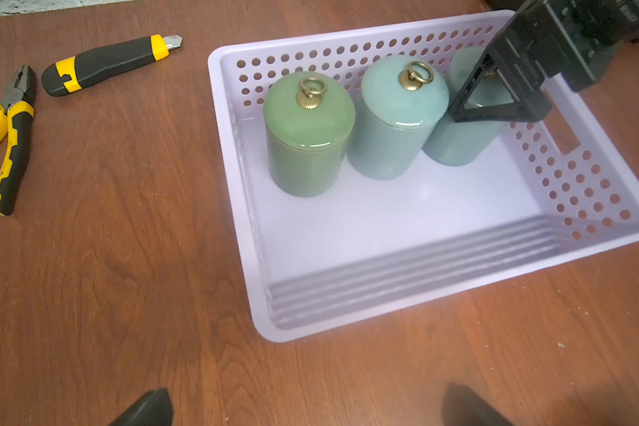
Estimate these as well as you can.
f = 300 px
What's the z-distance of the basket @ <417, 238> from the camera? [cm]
Roughly 31.1 centimetres.
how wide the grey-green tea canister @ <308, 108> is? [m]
Approximately 0.070 metres.
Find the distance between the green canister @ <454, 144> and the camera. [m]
0.313 metres.
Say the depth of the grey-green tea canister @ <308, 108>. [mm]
Looks like 245 millimetres.
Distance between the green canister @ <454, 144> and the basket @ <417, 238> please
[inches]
4.0 inches or so.
